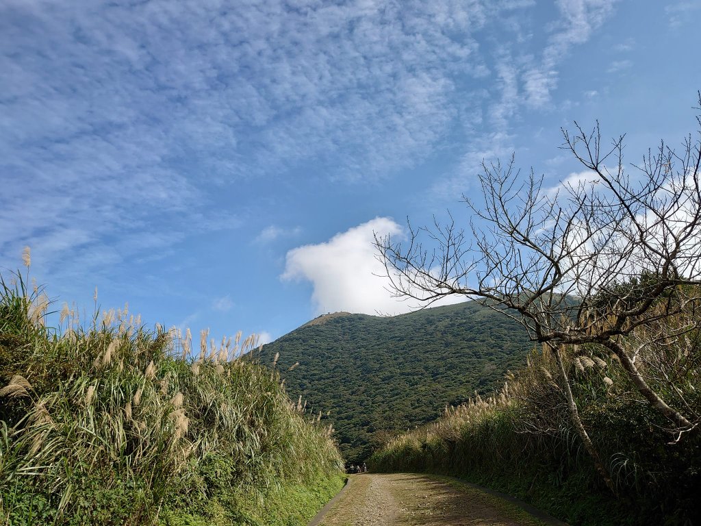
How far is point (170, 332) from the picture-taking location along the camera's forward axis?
709 centimetres

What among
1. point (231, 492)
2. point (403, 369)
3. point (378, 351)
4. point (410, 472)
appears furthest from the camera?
point (378, 351)

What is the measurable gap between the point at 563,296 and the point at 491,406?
26.5ft

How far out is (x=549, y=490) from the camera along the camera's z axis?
7.37 m

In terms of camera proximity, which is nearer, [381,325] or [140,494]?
[140,494]

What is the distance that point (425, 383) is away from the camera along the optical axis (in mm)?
39781

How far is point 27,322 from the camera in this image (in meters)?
5.10

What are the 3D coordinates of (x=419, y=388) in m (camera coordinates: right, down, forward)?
(6.33, 11.55, 38.78)

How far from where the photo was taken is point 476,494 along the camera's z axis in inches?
352

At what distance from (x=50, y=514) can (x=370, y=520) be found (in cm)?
529

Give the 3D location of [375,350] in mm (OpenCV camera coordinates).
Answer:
(3686, 12875, 62219)

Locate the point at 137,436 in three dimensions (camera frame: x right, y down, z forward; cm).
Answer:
(-256, 208, 507)

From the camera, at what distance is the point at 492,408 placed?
467 inches

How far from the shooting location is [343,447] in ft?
100.0

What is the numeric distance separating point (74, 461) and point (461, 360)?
4033cm

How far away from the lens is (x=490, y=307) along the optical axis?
513 centimetres

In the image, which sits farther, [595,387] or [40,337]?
[595,387]

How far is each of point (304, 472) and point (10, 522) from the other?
267 inches

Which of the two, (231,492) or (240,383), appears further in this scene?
(240,383)

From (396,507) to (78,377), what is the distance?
21.4 feet

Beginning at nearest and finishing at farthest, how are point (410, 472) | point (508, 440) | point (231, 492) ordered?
point (231, 492) < point (508, 440) < point (410, 472)

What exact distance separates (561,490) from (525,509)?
2.25ft

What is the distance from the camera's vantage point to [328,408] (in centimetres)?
3894
